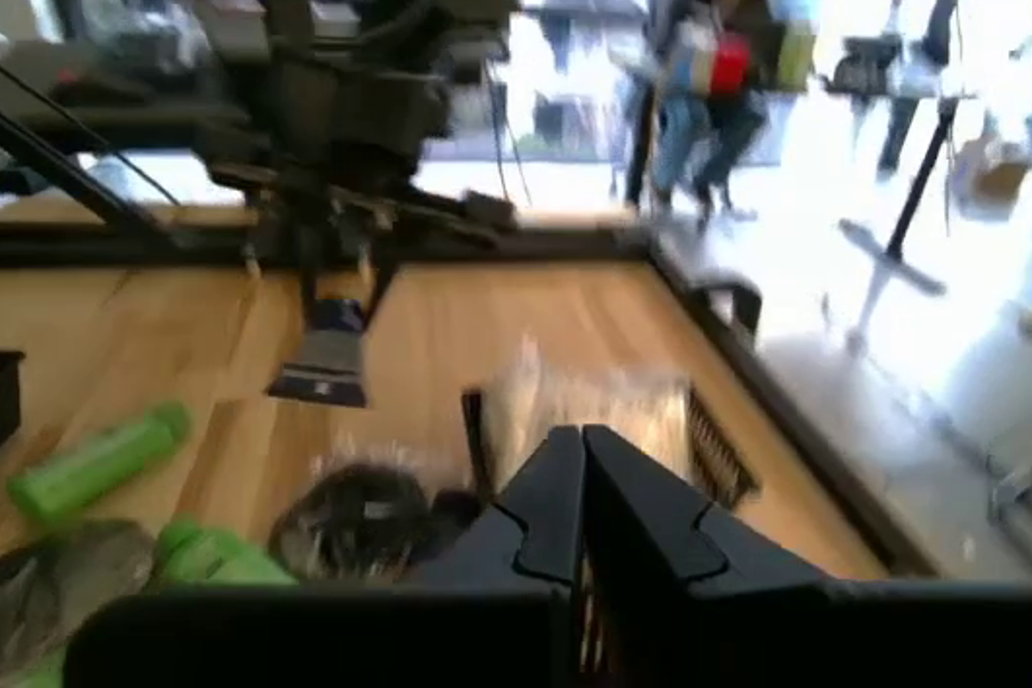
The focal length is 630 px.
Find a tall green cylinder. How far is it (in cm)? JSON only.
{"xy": [57, 486], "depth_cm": 35.0}
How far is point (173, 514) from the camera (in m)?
0.364
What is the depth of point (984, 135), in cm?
369.0
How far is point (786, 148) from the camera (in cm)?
368.5
